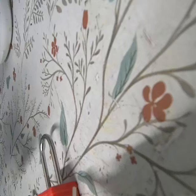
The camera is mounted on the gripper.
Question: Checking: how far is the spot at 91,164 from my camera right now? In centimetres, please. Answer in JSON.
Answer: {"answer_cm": 12.9}

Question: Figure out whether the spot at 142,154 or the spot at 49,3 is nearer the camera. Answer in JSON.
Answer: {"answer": "spot at 142,154"}

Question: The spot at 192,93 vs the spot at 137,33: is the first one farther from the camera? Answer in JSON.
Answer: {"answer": false}

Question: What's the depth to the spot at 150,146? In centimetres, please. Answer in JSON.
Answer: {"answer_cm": 9.0}

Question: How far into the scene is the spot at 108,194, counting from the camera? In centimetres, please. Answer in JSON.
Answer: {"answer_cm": 11.5}

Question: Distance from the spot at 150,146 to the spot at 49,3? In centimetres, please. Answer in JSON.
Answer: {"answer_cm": 13.6}

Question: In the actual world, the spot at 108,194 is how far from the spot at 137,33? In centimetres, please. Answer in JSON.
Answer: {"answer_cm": 8.0}

